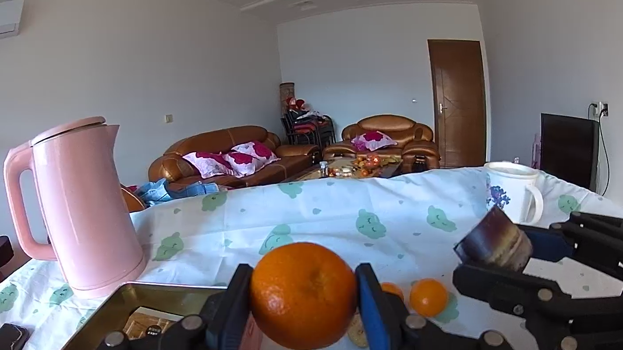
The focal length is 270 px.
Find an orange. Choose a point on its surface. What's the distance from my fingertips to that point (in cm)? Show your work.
Where the fingertips would meet: pixel (303, 272), depth: about 13.1 cm
Orange: pixel (303, 287), depth: about 9.5 cm
Forward = object depth - fingertip depth = 9.5 - 13.1 = -3.6 cm
Right of the fingertips: about 0.0 cm
Down from the fingertips: about -0.4 cm
Straight-line distance = sqrt(forward^2 + right^2 + down^2) = sqrt((-3.6)^2 + 0.0^2 + (-0.4)^2) = 3.6 cm
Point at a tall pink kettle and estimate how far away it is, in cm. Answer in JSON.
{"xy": [96, 247], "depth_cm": 26.9}
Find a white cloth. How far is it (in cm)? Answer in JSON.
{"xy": [404, 225], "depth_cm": 40.4}
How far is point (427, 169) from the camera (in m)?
3.020
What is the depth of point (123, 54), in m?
1.939
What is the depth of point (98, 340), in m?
0.168
